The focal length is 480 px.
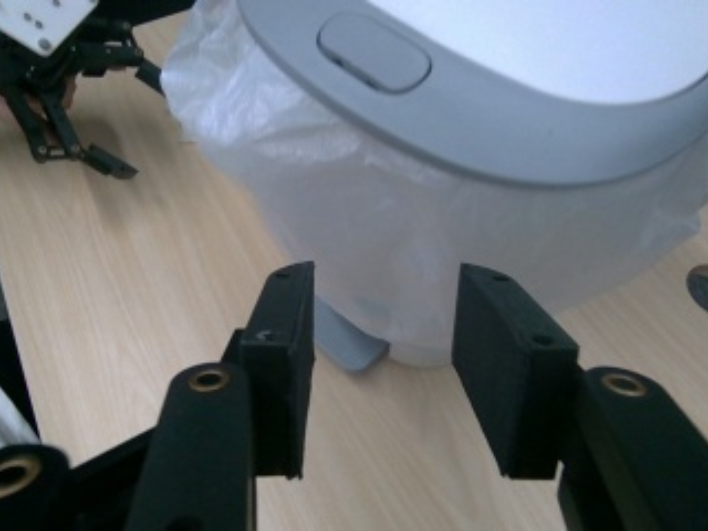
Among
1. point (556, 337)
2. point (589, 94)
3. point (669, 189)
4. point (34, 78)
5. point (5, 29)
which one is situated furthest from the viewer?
point (34, 78)

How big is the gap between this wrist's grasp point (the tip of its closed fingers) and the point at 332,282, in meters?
0.119

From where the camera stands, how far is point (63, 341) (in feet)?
1.189

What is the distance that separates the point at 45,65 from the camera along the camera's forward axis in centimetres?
35.1

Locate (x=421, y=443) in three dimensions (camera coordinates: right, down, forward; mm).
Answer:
(47, 126, 340)

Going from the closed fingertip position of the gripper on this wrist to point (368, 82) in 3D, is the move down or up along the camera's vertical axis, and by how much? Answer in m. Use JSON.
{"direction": "up", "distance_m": 0.065}

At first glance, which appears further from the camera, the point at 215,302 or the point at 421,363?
the point at 215,302

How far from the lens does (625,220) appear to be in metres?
0.171

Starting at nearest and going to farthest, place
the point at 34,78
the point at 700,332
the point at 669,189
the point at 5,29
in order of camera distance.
the point at 669,189 < the point at 5,29 < the point at 34,78 < the point at 700,332

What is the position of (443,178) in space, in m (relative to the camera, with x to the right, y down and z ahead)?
(0.028, -0.028, 0.154)

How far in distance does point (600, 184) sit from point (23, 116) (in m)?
0.393

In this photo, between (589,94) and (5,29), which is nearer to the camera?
(589,94)

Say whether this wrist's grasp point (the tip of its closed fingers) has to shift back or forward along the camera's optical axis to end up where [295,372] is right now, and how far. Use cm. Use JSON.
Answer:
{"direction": "back", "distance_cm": 3.8}

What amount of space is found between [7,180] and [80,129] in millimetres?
81

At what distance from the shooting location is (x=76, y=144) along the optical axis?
366mm

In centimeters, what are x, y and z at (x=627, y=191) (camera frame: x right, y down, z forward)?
(8.8, -2.4, 15.7)

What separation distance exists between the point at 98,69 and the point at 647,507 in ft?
1.503

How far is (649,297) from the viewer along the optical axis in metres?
0.398

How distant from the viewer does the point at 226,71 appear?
0.182 metres

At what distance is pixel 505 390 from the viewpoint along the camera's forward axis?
3.16 inches

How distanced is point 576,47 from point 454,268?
86 millimetres

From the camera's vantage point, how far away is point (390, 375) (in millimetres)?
361

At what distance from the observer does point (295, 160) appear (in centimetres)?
16.3

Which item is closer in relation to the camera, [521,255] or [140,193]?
[521,255]

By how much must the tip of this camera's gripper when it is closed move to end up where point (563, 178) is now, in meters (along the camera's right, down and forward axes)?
(0.056, -0.032, 0.031)

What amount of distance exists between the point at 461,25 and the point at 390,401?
26.2 cm
